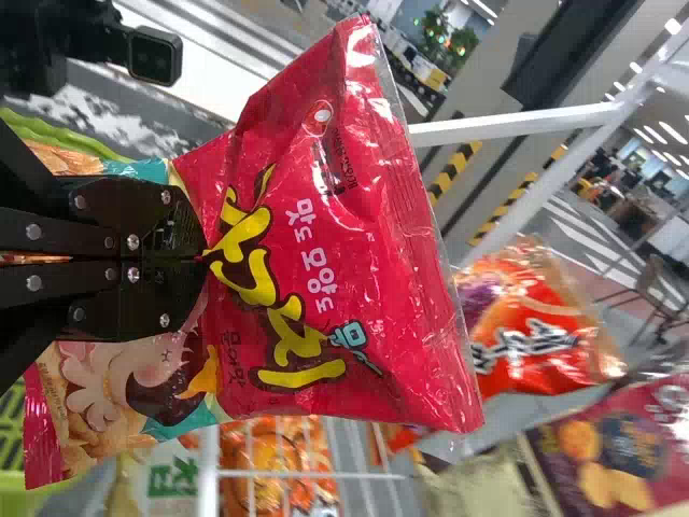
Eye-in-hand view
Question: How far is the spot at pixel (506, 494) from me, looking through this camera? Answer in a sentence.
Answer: The spot at pixel (506, 494) sits 268 mm from the camera.

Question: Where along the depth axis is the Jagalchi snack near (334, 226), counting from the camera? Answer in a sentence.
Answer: From the viewpoint of this photo, the Jagalchi snack near (334, 226) is 140 mm away.

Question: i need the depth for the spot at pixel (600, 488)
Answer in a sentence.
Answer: Relative to the camera, the spot at pixel (600, 488) sits at a depth of 246 mm.

